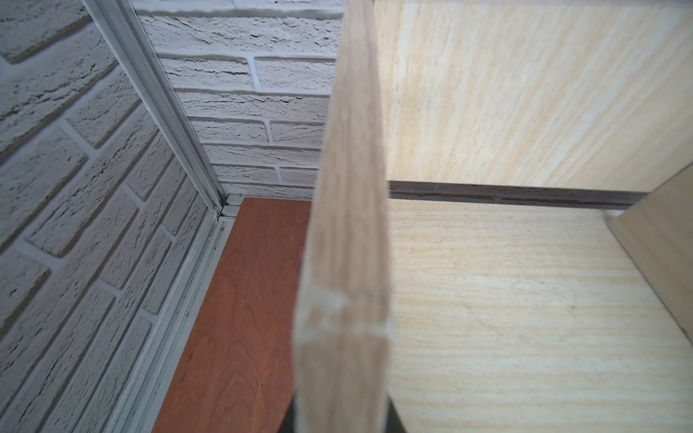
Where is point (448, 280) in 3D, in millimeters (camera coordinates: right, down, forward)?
(65, 41, 148)

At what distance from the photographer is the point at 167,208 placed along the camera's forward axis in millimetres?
420

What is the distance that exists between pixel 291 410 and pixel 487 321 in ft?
0.39

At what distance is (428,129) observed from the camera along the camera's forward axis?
0.415 feet

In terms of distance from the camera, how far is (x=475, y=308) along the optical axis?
0.458 ft

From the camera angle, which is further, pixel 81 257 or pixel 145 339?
pixel 145 339

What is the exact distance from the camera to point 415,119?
0.402 ft

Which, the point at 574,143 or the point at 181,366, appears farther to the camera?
the point at 181,366

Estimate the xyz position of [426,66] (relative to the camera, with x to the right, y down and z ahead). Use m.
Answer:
(0.037, -0.058, 0.105)

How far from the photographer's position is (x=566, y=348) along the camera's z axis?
128 millimetres

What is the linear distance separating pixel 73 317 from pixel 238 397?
0.22 metres

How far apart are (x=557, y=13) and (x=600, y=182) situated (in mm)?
111

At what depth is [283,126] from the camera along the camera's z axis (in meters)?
0.41

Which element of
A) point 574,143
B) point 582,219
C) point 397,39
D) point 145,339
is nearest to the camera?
point 397,39

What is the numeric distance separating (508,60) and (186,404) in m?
0.46

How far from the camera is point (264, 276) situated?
0.42 m

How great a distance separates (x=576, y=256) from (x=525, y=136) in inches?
3.52

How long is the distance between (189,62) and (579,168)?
1.480 ft

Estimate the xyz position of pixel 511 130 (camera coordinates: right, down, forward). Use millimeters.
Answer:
(88, -38, 125)

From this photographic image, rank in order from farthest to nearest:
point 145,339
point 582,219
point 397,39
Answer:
1. point 145,339
2. point 582,219
3. point 397,39

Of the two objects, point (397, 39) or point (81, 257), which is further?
point (81, 257)

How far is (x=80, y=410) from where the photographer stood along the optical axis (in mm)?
301

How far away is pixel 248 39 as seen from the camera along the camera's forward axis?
0.32 meters
